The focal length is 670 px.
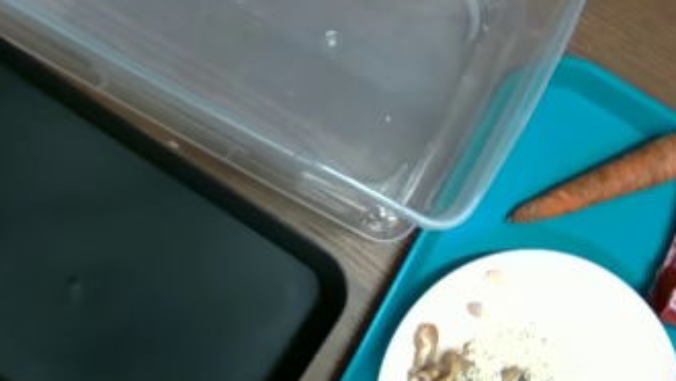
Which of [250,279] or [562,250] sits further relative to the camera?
[562,250]

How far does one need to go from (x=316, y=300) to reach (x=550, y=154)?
0.172 m

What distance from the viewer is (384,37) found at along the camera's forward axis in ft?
1.365

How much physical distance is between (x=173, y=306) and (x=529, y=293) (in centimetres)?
21.3

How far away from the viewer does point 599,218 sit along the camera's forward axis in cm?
42.7

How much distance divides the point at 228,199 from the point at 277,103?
6.5 centimetres

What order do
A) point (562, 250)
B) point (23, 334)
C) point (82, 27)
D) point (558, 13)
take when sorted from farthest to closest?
point (562, 250) → point (82, 27) → point (23, 334) → point (558, 13)

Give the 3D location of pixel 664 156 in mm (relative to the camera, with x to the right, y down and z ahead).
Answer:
(195, -20, 412)

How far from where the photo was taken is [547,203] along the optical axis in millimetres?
410

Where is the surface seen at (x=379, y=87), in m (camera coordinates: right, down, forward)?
(0.025, -0.062, 0.412)

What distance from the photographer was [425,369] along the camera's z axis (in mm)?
392

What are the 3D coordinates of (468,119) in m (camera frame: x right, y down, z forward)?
(0.077, -0.042, 0.409)

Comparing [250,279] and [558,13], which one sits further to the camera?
[250,279]

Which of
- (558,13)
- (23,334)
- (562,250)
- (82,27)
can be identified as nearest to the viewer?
(558,13)

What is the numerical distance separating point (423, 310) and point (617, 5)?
236mm

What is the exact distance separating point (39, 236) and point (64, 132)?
6.2cm

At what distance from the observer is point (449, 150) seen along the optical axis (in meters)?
0.405

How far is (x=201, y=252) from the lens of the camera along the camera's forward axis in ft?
1.260

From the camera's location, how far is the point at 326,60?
0.409m

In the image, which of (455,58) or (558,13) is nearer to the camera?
(558,13)

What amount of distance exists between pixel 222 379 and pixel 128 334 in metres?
0.060

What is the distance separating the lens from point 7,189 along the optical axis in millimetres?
371

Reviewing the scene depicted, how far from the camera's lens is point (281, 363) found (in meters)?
0.383
